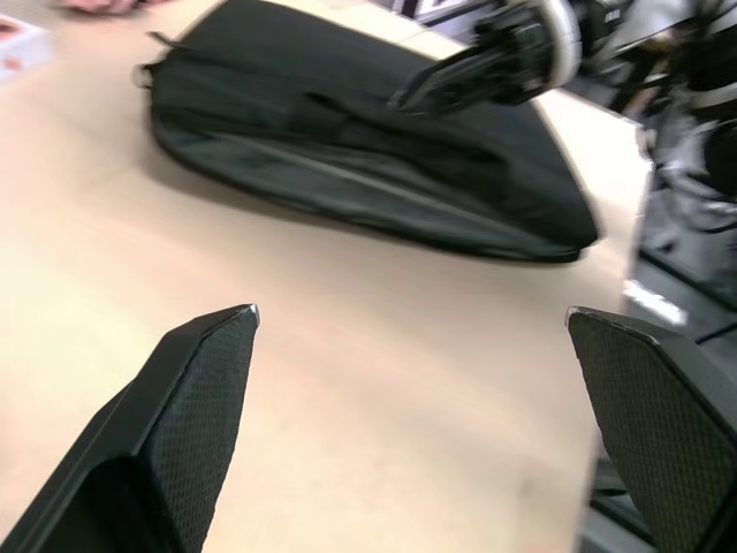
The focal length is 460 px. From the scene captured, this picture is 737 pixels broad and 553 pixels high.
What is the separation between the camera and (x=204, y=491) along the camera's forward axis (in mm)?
70

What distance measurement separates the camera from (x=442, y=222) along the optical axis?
0.353m

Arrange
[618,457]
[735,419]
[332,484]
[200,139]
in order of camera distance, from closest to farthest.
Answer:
[735,419]
[618,457]
[332,484]
[200,139]

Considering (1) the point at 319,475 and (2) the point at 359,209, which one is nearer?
(1) the point at 319,475

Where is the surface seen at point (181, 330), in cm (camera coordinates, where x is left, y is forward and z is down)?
(3.3, 7.9, 1.0)

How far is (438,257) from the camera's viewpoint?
0.350 meters

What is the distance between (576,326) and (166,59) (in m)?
0.368

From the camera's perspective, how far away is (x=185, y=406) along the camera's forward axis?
0.065 metres

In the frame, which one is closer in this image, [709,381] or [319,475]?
[709,381]

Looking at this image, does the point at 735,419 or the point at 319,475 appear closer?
the point at 735,419

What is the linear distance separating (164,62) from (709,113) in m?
0.418

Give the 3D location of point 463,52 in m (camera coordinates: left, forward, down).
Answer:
(-0.067, 0.316, -0.155)

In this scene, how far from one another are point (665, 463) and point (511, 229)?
1.021ft

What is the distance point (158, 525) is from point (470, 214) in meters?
0.325

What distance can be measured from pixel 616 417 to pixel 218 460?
0.230ft

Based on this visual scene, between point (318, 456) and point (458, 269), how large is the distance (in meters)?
0.177

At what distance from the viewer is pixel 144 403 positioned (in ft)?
0.203

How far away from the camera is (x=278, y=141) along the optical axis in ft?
1.065

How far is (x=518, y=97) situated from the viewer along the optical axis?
33.0cm

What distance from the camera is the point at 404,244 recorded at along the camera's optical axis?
356 mm

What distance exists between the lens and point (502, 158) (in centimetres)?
36.8

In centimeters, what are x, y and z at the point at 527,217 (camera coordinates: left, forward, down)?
(-12.9, 36.6, -4.6)

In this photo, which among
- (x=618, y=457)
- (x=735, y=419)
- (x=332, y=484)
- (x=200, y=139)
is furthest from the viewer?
(x=200, y=139)
